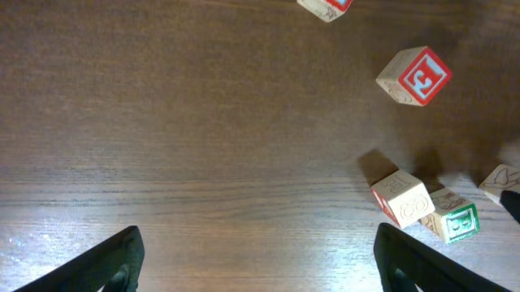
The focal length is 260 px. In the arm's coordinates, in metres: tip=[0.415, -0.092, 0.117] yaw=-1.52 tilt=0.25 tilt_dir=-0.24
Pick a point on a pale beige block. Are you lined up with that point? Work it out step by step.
Pale beige block: at (502, 181)
Spot straight below the gripper: (248, 155)
Error right in the picture ≈ 0.234 m
Error up in the picture ≈ -0.026 m
Picture right, in the arm's axes = (cos(yaw), sin(yaw)) = (cos(-1.52), sin(-1.52)) = (0.051, -0.999)
Picture up, in the arm's axes = (-sin(yaw), cos(yaw)) = (0.999, 0.051)
Move = error right × picture right + error up × picture up = 0.234 × (0.051, -0.999) + (-0.026) × (0.999, 0.051) = (-0.014, -0.235) m
Target = tip + move = (0.415, -0.092) + (-0.014, -0.235) = (0.401, -0.327) m
Length of the move = √((-0.014)² + (-0.235)²) = 0.235 m
Lined up (within 0.02 m)? 0.235 ≥ 0.02, so no
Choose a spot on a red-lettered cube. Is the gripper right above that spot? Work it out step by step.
Red-lettered cube: at (414, 76)
Spot straight below the gripper: (248, 155)
Error right in the picture ≈ 0.113 m
Error up in the picture ≈ 0.063 m
Picture right, in the arm's axes = (cos(yaw), sin(yaw)) = (cos(-1.52), sin(-1.52)) = (0.051, -0.999)
Picture up, in the arm's axes = (-sin(yaw), cos(yaw)) = (0.999, 0.051)
Move = error right × picture right + error up × picture up = 0.113 × (0.051, -0.999) + 0.063 × (0.999, 0.051) = (0.069, -0.110) m
Target = tip + move = (0.415, -0.092) + (0.069, -0.110) = (0.484, -0.202) m
Length of the move = √(0.069² + (-0.110)²) = 0.130 m
Lined up (within 0.02 m)? 0.130 ≥ 0.02, so no
